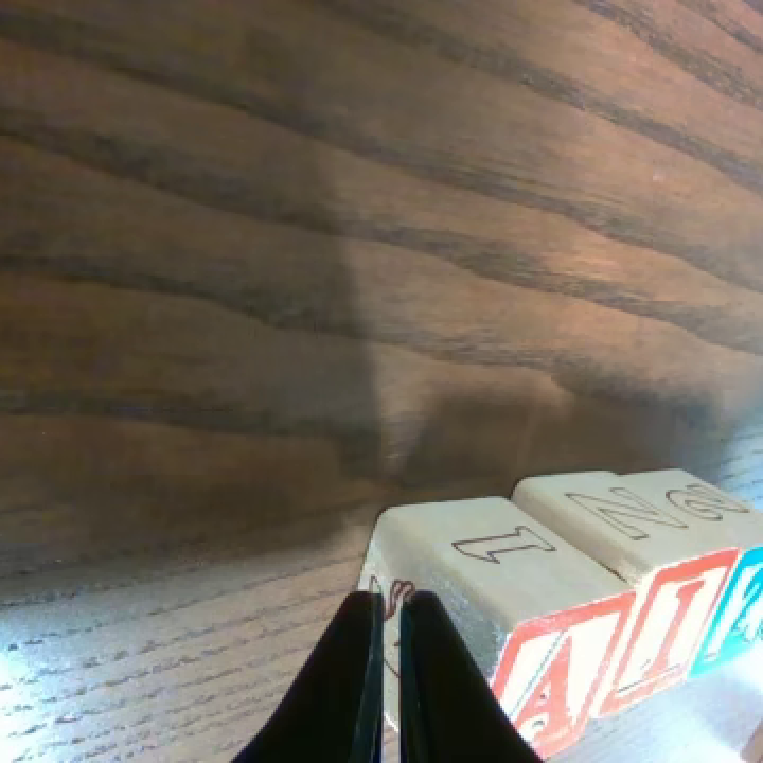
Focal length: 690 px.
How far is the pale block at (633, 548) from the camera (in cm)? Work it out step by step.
Actual size: about 3.9 cm
Endpoints: (606, 474), (682, 678)
Size in the image = sqrt((682 - 606)^2 + (678 - 474)^2) = 218 px
Distance from the camera = focal length * actual size / size in the image = 690 * 3.9 / 218 = 12.3 cm
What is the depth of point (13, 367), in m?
0.069
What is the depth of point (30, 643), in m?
0.081
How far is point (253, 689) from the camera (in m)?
0.107
